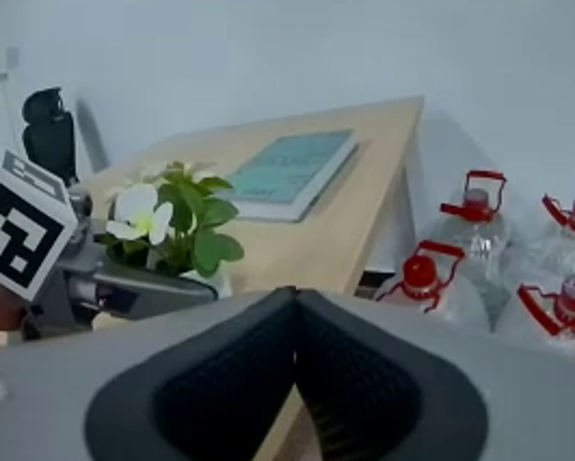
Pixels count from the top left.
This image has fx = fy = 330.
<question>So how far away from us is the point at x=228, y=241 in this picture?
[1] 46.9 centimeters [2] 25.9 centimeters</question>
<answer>2</answer>
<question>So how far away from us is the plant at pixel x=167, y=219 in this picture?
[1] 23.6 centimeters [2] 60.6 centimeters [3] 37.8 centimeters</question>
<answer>1</answer>
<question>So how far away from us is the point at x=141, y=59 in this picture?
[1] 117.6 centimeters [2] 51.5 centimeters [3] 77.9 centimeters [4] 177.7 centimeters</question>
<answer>1</answer>
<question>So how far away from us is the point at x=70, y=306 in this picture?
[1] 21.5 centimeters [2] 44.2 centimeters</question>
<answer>1</answer>
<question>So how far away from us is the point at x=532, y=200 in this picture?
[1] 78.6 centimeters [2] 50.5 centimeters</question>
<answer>1</answer>
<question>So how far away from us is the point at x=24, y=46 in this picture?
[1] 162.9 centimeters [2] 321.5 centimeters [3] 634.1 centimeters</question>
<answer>1</answer>
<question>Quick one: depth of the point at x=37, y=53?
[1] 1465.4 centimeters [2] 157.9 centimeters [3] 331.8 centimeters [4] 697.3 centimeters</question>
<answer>2</answer>
